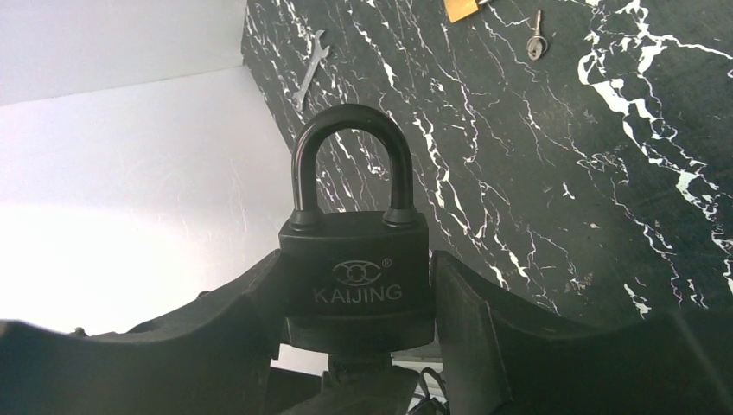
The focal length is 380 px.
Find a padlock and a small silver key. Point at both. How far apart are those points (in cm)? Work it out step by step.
Padlock: pixel (362, 311), depth ≈ 13.4 cm
Small silver key: pixel (538, 42), depth ≈ 28.8 cm
Difference across the image ≈ 21.4 cm
Depth difference = 28.8 − 13.4 = 15.4 cm
Distance = √(difference across the image² + depth difference²) = √(21.4² + 15.4²) = 26.4 cm
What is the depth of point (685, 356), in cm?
3.5
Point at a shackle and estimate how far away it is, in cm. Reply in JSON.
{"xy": [347, 116], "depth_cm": 12.0}
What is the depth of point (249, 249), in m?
0.76
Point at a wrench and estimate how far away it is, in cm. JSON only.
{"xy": [319, 55], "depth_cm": 55.9}
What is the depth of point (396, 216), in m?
0.13
